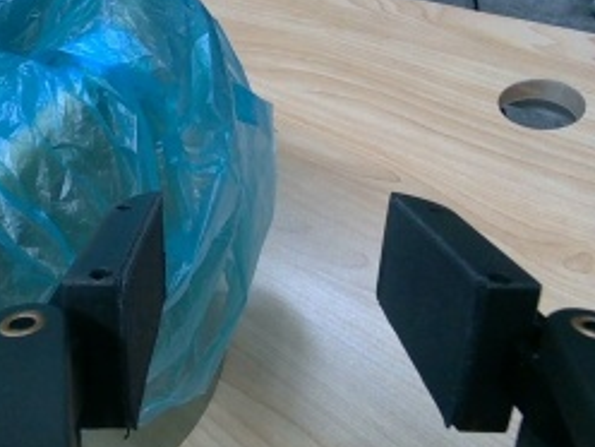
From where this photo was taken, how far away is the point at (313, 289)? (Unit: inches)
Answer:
about 11.7 inches
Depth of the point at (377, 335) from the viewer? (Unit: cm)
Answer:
about 27.7 centimetres
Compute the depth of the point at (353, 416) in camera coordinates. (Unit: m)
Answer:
about 0.253 metres
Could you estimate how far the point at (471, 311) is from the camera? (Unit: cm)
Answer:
about 7.5 centimetres
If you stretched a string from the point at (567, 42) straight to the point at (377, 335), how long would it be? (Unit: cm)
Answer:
about 26.9 centimetres
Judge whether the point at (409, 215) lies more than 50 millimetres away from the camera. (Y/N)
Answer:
Y
